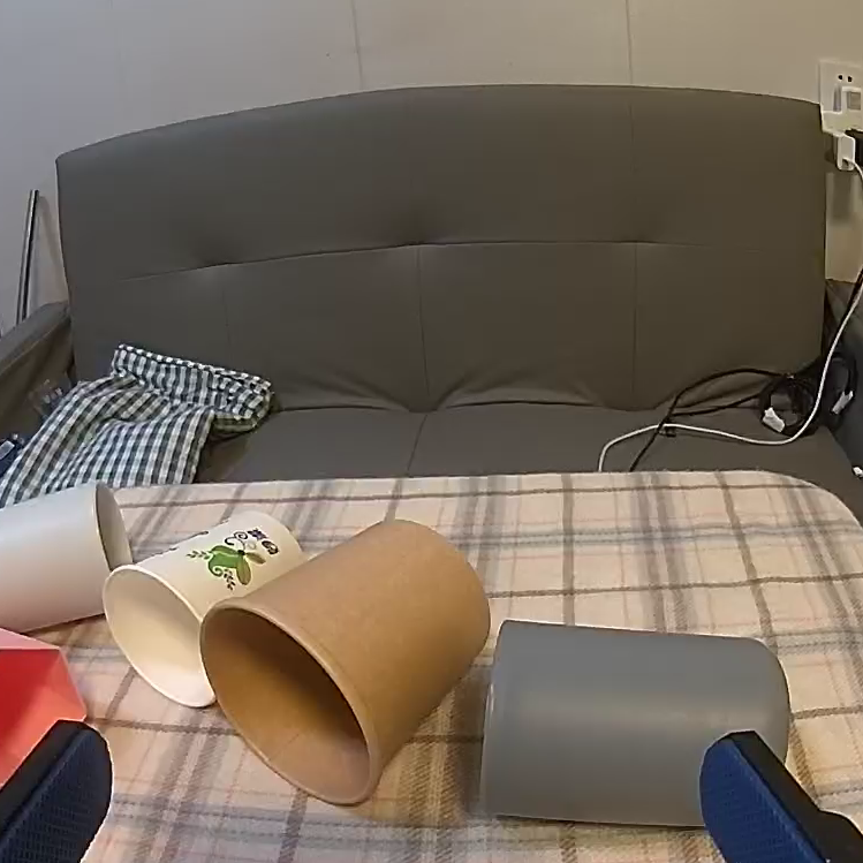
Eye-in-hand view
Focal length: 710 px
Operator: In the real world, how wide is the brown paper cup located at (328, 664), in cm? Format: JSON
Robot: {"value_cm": 7.4}
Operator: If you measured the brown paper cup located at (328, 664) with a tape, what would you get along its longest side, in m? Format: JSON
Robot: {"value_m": 0.117}
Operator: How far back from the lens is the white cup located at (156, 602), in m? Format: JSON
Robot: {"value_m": 0.301}
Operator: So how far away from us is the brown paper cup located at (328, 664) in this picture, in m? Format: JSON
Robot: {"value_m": 0.220}
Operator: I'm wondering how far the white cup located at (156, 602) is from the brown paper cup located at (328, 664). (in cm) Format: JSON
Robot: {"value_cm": 11.9}
